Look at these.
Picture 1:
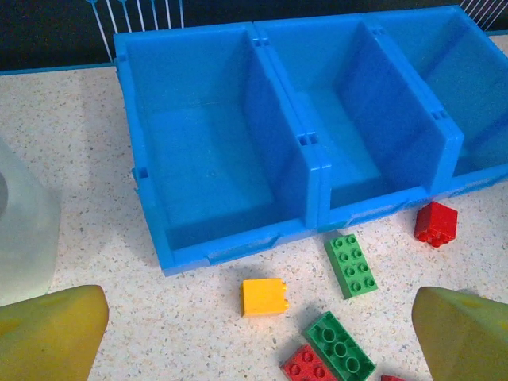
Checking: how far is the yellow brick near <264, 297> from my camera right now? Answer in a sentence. In this image, the depth of the yellow brick near <264, 297> is roughly 0.294m.
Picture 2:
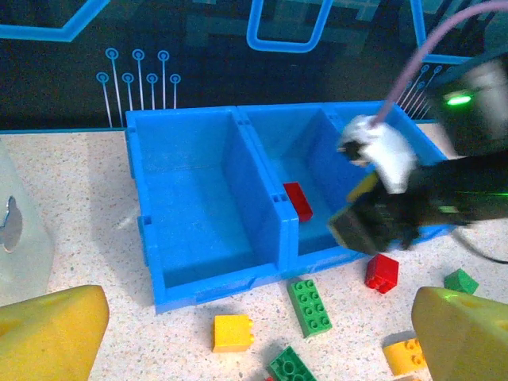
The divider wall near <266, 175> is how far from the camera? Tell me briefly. The camera depth at the divider wall near <266, 175> is 0.379m.
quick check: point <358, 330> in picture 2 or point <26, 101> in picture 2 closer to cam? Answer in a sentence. Checking point <358, 330> in picture 2 against point <26, 101> in picture 2, the one with less depth is point <358, 330> in picture 2.
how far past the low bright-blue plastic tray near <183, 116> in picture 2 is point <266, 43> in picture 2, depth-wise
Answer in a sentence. Behind the low bright-blue plastic tray near <183, 116> in picture 2, at a greater camera distance, sits point <266, 43> in picture 2, by 0.078m.
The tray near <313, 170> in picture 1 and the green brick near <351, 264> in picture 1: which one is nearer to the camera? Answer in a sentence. Between the tray near <313, 170> in picture 1 and the green brick near <351, 264> in picture 1, the one more in the foreground is the tray.
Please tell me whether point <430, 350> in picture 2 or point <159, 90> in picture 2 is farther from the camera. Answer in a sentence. Checking point <430, 350> in picture 2 against point <159, 90> in picture 2, the farther from the camera turns out to be point <159, 90> in picture 2.
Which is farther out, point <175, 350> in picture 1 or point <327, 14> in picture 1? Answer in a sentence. Measured from the camera, the farther of point <175, 350> in picture 1 and point <327, 14> in picture 1 is point <327, 14> in picture 1.
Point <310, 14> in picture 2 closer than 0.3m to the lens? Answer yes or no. no
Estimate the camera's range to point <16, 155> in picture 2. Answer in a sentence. The range from the camera to point <16, 155> in picture 2 is 0.453m.
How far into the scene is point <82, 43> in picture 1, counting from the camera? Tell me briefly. The camera depth at point <82, 43> in picture 1 is 0.432m.
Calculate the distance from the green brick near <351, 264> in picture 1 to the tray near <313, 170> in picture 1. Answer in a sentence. The direct distance between the green brick near <351, 264> in picture 1 and the tray near <313, 170> in picture 1 works out to 0.125m.
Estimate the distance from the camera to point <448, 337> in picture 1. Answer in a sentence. The distance from the camera to point <448, 337> in picture 1 is 0.077m.
